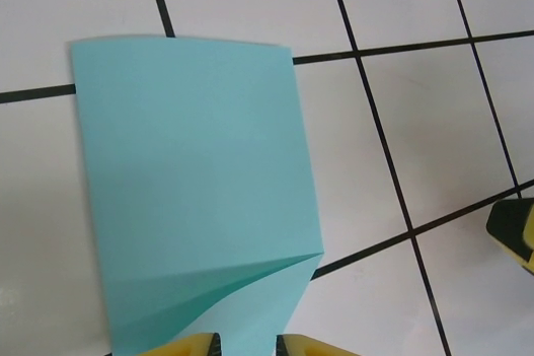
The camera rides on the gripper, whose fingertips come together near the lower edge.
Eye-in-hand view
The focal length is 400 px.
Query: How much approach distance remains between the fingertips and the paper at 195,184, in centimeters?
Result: 8.4
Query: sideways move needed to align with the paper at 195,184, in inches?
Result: 0.9 to the left
